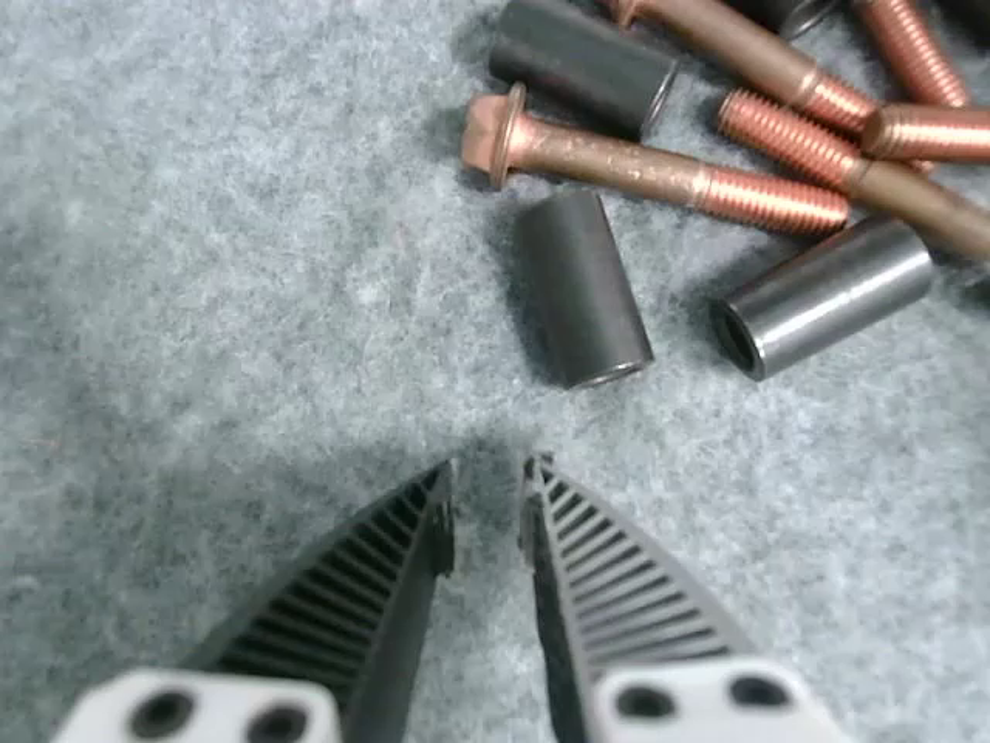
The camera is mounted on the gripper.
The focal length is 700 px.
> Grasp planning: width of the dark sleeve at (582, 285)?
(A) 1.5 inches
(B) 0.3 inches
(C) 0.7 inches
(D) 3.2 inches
C
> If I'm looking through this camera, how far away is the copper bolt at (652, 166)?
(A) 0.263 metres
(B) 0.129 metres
B
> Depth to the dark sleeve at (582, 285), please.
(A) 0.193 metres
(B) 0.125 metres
B
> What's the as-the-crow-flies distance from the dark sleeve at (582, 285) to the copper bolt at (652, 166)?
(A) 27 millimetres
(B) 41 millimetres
A
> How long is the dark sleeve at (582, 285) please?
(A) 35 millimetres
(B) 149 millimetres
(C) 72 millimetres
A
